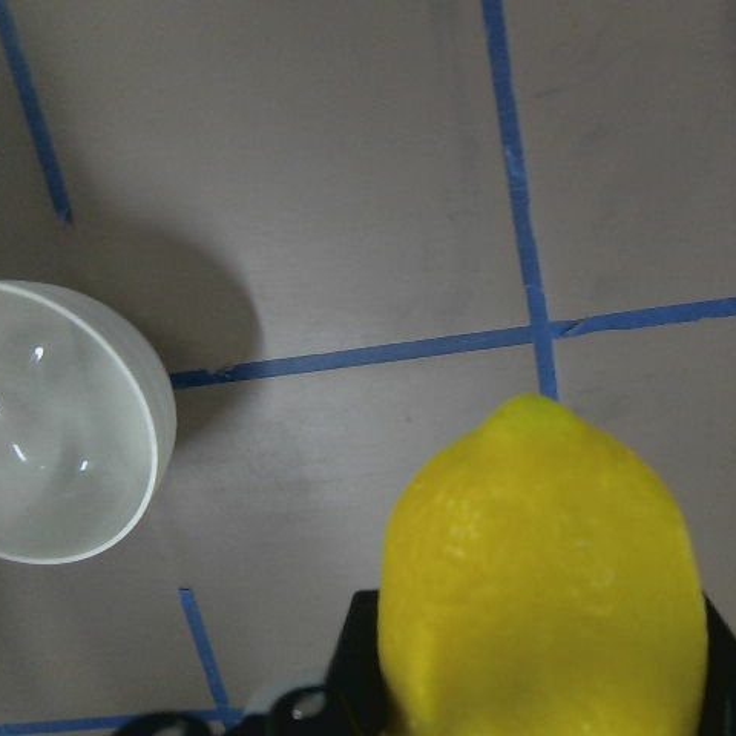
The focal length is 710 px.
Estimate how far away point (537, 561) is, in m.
0.11
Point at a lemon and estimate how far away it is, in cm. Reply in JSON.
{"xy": [543, 604], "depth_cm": 10.7}
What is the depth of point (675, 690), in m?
0.11
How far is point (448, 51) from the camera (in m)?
0.34
